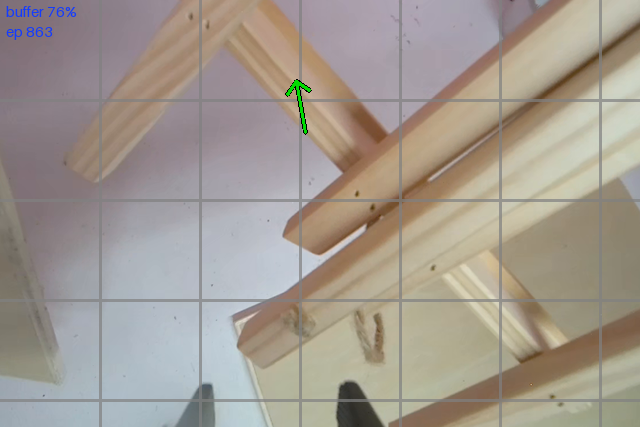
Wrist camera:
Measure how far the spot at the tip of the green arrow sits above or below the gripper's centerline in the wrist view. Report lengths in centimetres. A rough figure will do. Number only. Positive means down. -6
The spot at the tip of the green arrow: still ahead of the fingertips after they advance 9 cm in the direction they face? no
